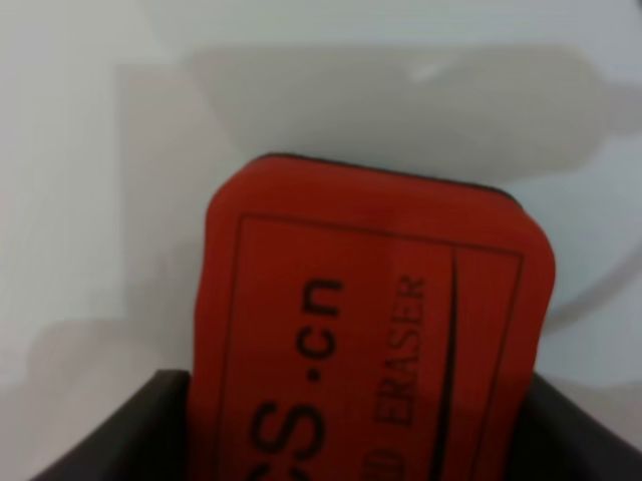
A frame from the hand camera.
Which of these two is further from the camera: the spot at pixel (x=295, y=350), the spot at pixel (x=166, y=18)?
a. the spot at pixel (x=166, y=18)
b. the spot at pixel (x=295, y=350)
a.
What's the camera's distance to the spot at pixel (x=21, y=300)?
a. 3.6 cm
b. 7.1 cm
c. 13.8 cm
c.
Please tell me the depth of the spot at pixel (x=518, y=39) as seen from the camera.
a. 13.0 cm
b. 6.2 cm
c. 8.9 cm
d. 4.2 cm
a.
Which has the larger distance to the camera, the spot at pixel (x=552, y=358) or the spot at pixel (x=300, y=179)?
a. the spot at pixel (x=552, y=358)
b. the spot at pixel (x=300, y=179)
a.
At what distance from the camera does the spot at pixel (x=34, y=437) appear?
a. 14.7 cm
b. 52.5 cm
c. 34.3 cm
d. 22.5 cm
a.
